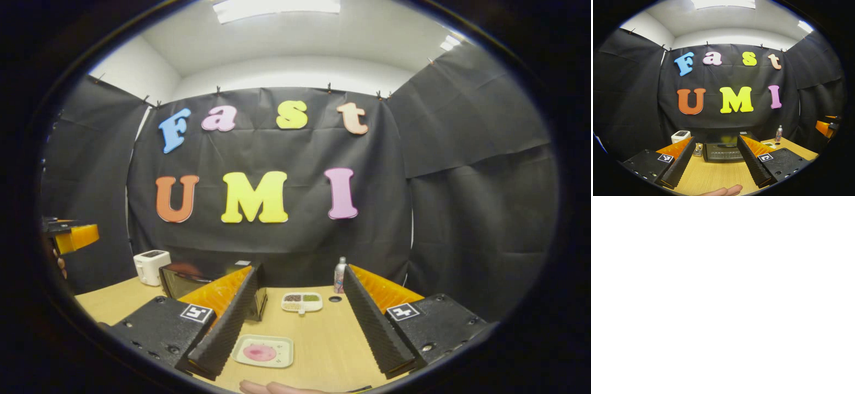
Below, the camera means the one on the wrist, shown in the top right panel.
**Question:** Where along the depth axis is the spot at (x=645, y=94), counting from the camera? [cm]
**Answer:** 58 centimeters

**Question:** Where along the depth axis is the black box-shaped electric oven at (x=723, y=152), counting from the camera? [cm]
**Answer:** 41 centimeters

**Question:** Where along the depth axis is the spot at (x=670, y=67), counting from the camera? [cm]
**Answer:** 85 centimeters

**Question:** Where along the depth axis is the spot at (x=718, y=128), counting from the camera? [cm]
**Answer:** 79 centimeters

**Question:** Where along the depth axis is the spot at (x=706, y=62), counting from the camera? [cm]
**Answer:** 91 centimeters

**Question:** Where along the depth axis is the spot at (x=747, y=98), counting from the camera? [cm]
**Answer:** 86 centimeters

